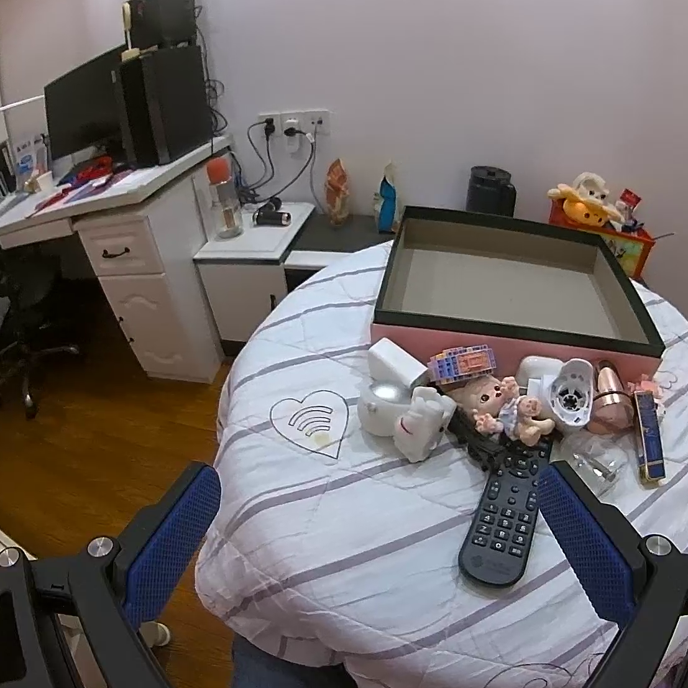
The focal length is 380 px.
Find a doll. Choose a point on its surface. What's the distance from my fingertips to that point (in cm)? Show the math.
Where the fingertips would meet: at (375, 453), depth ≈ 13.1 cm
Doll: at (493, 401), depth ≈ 28.3 cm
Forward = object depth − fingertip depth = 28.3 − 13.1 = 15.2 cm
Right of the fingertips ≈ 9.1 cm
Down from the fingertips ≈ 0.2 cm
Total distance = √(forward² + right² + down²) = √(15.2² + 9.1² + 0.2²) = 17.7 cm
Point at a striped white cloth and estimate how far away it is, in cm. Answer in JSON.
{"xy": [327, 558], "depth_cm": 22.6}
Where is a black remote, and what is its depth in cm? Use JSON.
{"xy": [493, 558], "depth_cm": 21.0}
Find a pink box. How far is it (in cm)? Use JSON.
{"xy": [524, 288], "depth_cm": 44.1}
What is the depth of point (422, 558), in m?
0.23
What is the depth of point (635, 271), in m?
1.04
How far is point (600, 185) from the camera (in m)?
0.90
